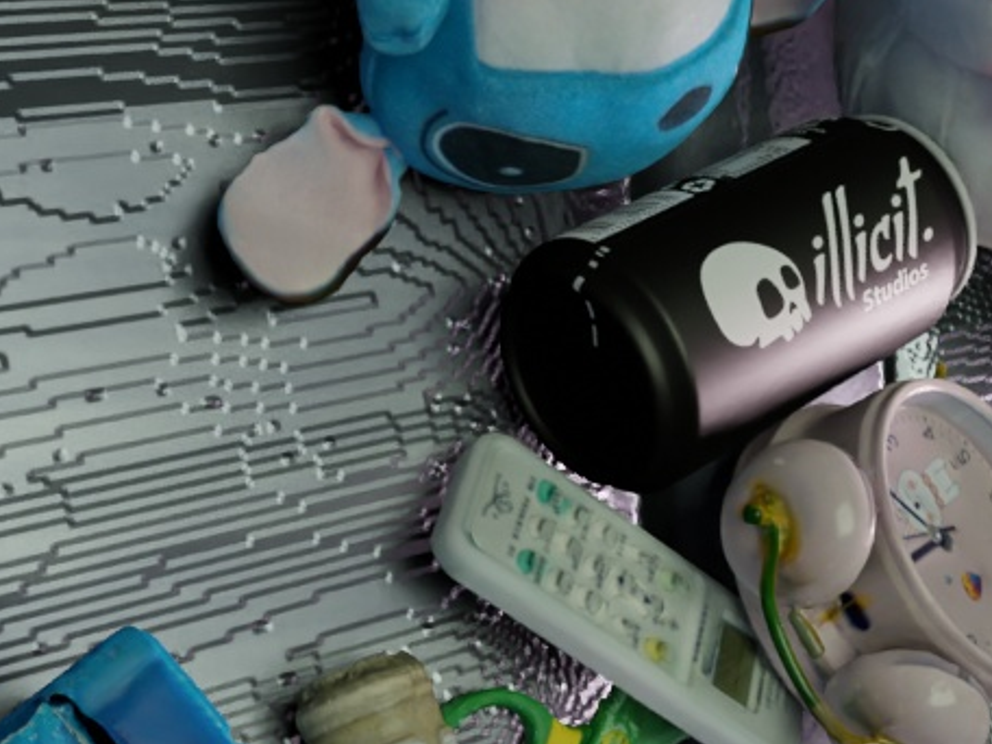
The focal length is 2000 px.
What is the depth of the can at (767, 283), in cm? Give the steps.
Endpoints: (515, 406), (961, 184)
Actual span ~ 15.5 cm
Span in the image = sqrt((961 - 515)**2 + (406 - 184)**2) = 498 px
Depth = focal length * actual span / span in the image = 2000 * 15.5 / 498 = 62.2 cm
